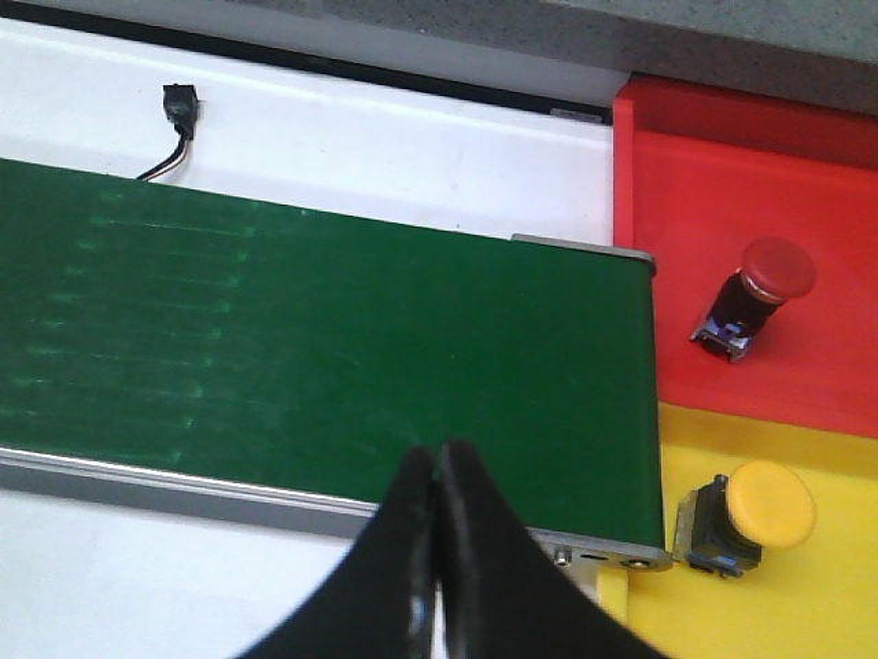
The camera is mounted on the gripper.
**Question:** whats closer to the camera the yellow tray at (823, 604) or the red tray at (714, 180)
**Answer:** The yellow tray

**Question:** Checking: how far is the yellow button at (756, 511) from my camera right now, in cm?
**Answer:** ~28.9 centimetres

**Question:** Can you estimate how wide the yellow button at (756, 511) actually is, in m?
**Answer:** ~0.037 metres

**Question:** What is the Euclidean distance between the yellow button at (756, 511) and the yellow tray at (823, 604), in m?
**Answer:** ~0.103 metres

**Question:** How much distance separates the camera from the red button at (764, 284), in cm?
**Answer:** ~35.5 centimetres

